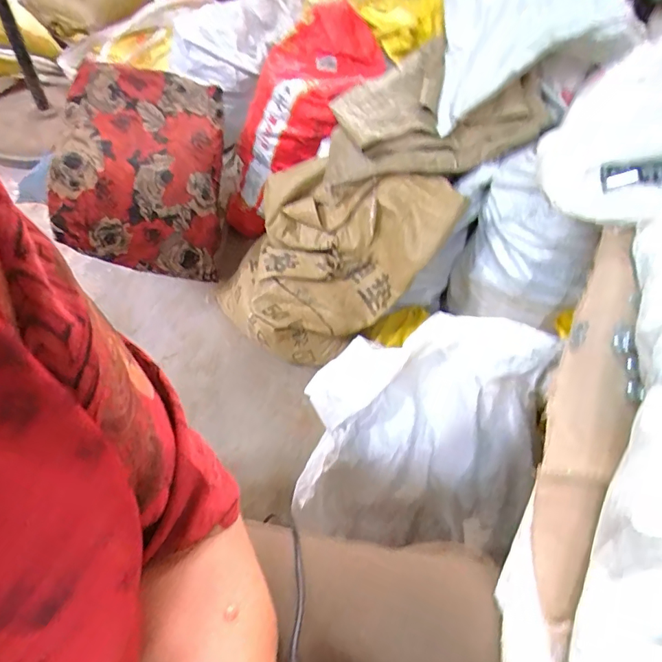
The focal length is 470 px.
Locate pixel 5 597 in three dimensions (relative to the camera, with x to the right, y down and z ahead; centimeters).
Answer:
(-11.4, 9.3, 16.3)

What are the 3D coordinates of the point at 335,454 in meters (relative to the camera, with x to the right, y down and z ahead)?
(0.006, 0.160, 0.602)

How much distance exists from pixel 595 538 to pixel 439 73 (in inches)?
29.35

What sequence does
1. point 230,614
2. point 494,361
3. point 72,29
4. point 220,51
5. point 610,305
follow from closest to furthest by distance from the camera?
point 230,614 → point 610,305 → point 494,361 → point 220,51 → point 72,29

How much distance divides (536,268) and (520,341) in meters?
0.280

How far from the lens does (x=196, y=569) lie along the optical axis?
27.4 cm

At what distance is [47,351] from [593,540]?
31.9 cm

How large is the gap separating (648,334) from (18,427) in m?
0.430

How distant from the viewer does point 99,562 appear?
186mm

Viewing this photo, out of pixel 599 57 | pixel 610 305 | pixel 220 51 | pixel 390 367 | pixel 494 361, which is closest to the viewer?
pixel 610 305

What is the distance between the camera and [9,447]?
167 millimetres

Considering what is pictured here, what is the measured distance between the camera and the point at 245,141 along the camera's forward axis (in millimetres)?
1020

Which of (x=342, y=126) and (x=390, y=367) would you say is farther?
(x=342, y=126)

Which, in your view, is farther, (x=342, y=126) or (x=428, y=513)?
(x=342, y=126)

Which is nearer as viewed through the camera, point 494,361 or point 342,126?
point 494,361

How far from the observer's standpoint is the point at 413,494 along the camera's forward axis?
58.1 centimetres

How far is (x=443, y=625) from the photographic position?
11.62 inches

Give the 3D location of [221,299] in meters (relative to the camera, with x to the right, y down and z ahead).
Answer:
(-0.241, -0.069, 1.028)

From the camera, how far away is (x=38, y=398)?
0.170 meters

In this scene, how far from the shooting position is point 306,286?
2.850ft

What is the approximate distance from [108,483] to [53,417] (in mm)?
36

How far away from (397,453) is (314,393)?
5.21 inches

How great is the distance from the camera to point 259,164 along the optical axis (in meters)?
1.016
